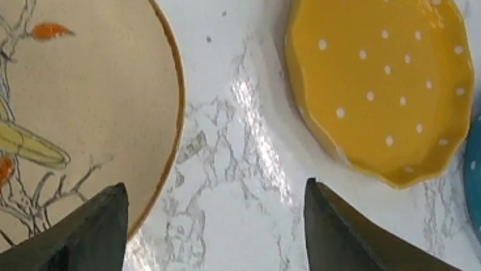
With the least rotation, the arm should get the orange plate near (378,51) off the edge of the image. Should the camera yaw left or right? Left
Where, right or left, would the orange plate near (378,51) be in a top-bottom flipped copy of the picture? Right
